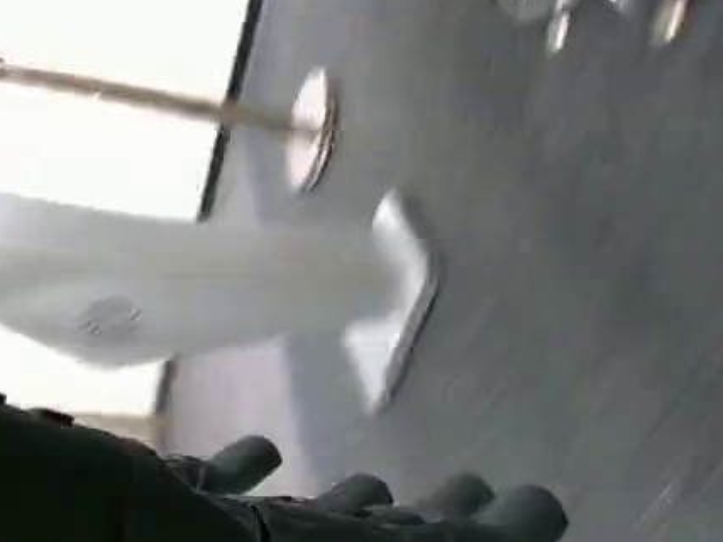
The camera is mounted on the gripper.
viewer distance to the surface at 258,248	1.28 metres
depth diff the surface at 21,300 - the surface at 593,502	0.31 metres
measured depth of the surface at 166,331	1.21 metres
how much farther the surface at 386,295 is than the surface at 579,456	0.46 metres
the surface at 351,285 range from camera	1.27 metres
